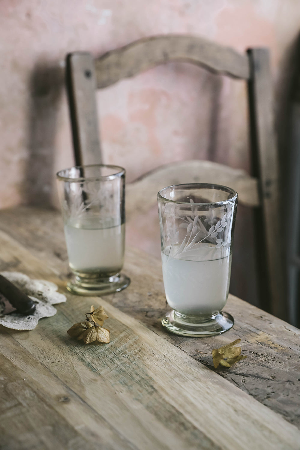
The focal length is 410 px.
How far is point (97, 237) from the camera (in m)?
0.64
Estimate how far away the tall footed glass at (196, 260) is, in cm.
51.4
